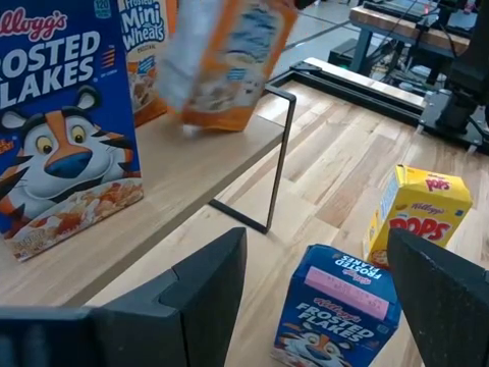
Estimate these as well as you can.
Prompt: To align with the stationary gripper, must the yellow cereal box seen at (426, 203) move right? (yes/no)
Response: no

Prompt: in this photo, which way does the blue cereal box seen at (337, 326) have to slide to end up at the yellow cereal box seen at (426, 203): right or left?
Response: right

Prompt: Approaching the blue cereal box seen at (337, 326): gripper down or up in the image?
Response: down

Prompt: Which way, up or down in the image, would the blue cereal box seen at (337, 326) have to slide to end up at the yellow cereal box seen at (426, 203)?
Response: up

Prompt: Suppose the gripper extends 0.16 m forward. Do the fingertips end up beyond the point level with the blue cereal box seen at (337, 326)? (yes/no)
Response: yes

